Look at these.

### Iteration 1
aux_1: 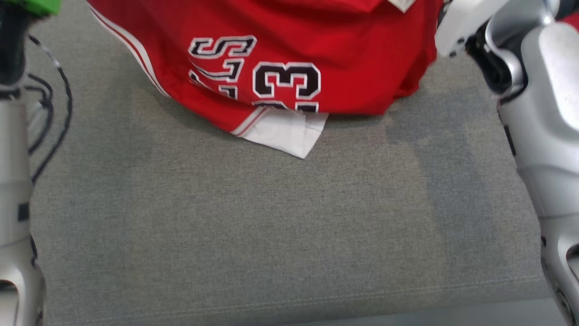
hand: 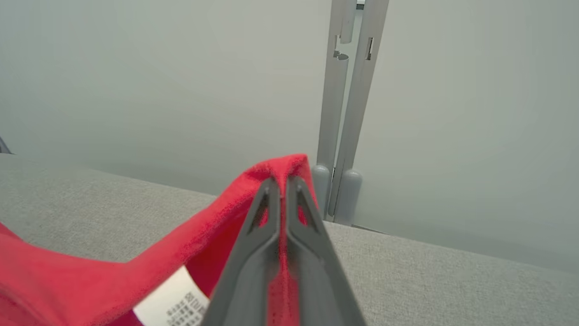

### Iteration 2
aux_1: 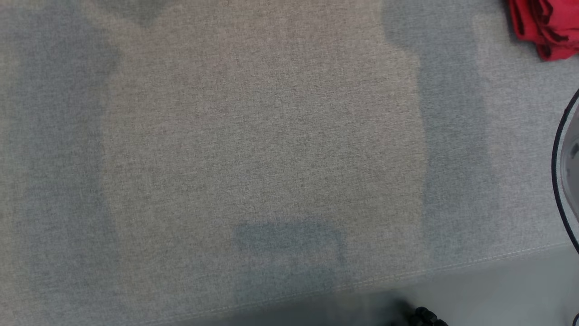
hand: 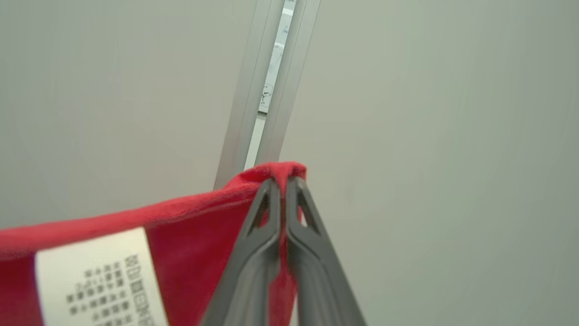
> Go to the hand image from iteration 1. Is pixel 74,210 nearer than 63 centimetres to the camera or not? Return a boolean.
true
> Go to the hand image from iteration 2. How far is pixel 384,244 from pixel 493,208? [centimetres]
approximately 17.1 centimetres
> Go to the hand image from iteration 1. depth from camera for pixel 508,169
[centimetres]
approximately 57.9 centimetres
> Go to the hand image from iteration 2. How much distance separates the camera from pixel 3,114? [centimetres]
approximately 44.5 centimetres
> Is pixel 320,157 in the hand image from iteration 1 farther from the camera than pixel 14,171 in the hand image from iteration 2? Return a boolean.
true
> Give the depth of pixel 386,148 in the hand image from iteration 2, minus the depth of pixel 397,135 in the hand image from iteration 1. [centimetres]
-11.9 centimetres
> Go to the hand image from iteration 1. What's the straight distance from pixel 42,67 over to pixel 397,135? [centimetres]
approximately 78.8 centimetres
